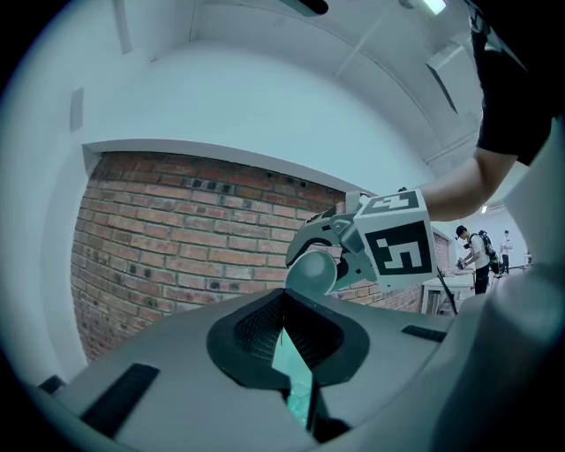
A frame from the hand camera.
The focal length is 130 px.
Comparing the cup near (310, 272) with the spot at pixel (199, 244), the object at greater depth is the spot at pixel (199, 244).
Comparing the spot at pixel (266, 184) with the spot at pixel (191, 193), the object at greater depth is the spot at pixel (266, 184).
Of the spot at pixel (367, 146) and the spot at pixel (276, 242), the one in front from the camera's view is the spot at pixel (276, 242).
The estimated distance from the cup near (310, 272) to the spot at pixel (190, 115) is 73.6cm.
